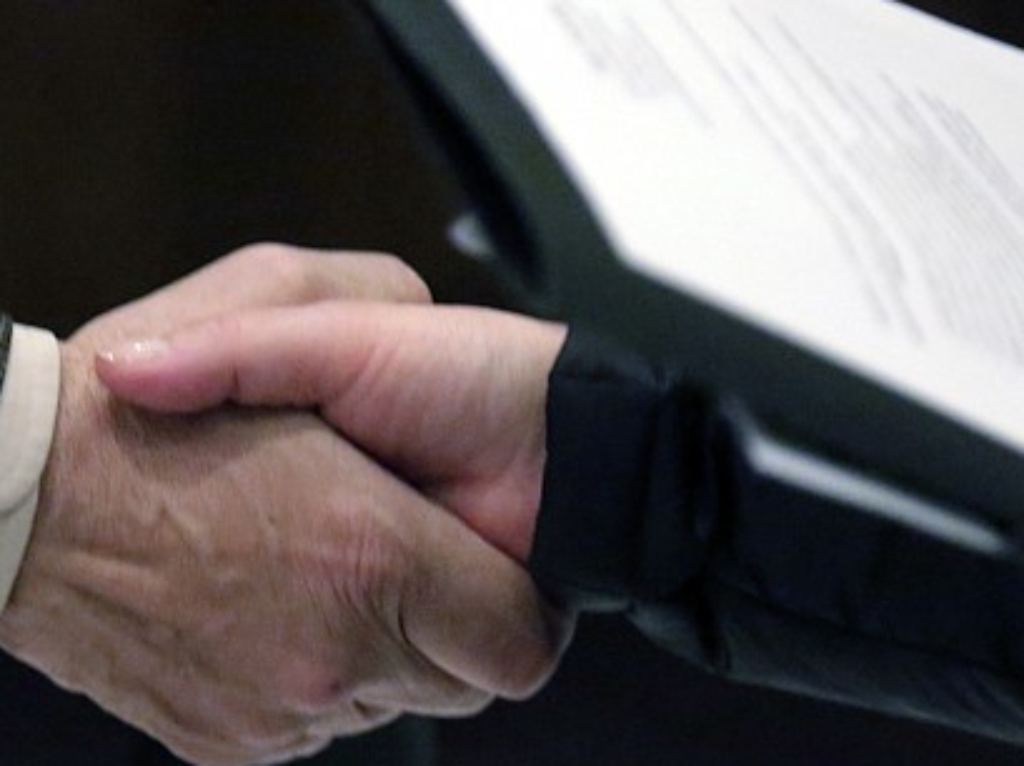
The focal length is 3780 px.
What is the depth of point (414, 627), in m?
0.998
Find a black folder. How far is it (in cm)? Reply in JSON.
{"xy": [769, 366], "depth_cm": 63.1}
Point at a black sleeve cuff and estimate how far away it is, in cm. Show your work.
Location: (619, 481)
Endpoints: (617, 349), (619, 609)
Size in pixels = √((619 - 617)² + (609 - 349)²) = 260 px
True size ≈ 6.5 cm
Depth = focal length × true size / size in pixels = 3780 × 6.5 / 260 = 94.5 cm
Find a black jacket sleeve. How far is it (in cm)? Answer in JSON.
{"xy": [792, 571], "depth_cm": 92.1}
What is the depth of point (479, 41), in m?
0.668
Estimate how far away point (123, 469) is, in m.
0.981
